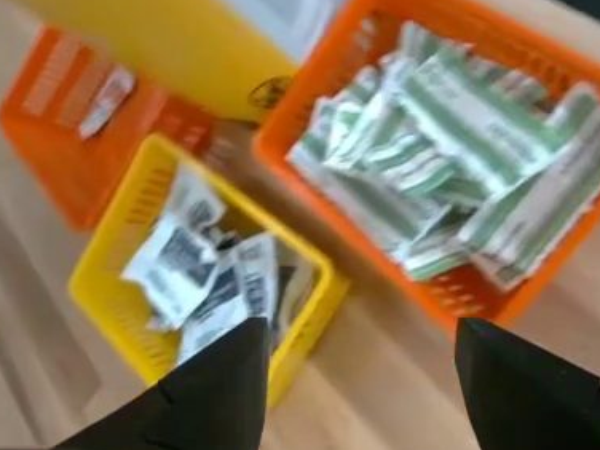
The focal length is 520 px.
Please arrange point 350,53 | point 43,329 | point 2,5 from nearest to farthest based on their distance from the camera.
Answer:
point 350,53 < point 43,329 < point 2,5

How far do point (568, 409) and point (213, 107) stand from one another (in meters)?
0.248

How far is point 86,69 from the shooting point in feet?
1.376

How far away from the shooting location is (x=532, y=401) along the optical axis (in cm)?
7.3

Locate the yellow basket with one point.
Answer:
(112,280)

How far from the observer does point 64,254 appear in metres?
0.427

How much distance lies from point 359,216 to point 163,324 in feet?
0.493

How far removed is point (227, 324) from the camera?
0.898ft

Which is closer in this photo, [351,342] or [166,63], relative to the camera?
[166,63]

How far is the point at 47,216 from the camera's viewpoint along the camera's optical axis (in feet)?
1.471

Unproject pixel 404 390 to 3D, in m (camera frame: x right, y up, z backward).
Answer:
(0.054, -0.086, -0.263)

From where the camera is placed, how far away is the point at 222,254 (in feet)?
0.961

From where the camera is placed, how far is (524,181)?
0.204 metres

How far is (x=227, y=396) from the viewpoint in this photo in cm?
7.4

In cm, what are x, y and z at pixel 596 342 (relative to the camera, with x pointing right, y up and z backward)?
(13.2, -5.2, -22.2)

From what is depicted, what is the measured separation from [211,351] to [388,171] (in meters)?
0.155

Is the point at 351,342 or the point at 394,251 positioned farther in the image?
the point at 351,342

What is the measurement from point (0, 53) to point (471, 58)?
48.9cm
